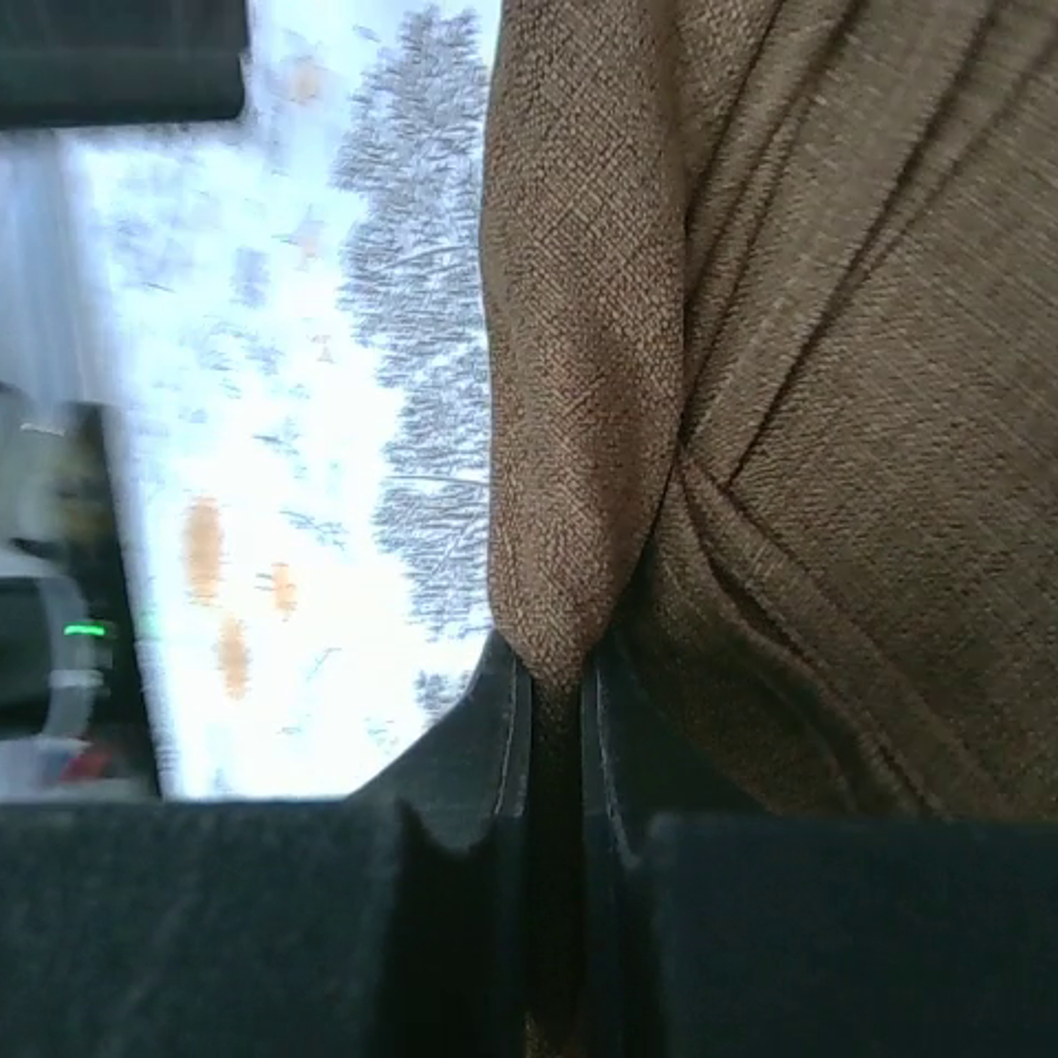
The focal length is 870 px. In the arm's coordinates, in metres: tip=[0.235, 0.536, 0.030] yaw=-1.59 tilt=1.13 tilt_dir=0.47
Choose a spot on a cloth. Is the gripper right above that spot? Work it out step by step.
Cloth: pixel (882, 307)
Where the gripper would land: (597, 647)
Offset right in the picture ~ 0.056 m
Offset up in the picture ~ 0.048 m
Picture right, in the arm's axes = (cos(yaw), sin(yaw)) = (cos(-1.59), sin(-1.59)) = (-0.019, -1.000)
Picture up, in the arm's axes = (-sin(yaw), cos(yaw)) = (1.000, -0.019)
Move = offset right * picture right + offset up * picture up = 0.056 * (-0.019, -1.000) + 0.048 * (1.000, -0.019) = (0.047, -0.057) m
New position = tip + move = (0.235, 0.536) + (0.047, -0.057) = (0.282, 0.479) m
Length of the move = sqrt(0.047**2 + (-0.057)**2) = 0.074 m
Lined up (within 0.02 m)? 0.074 >= 0.02, so no
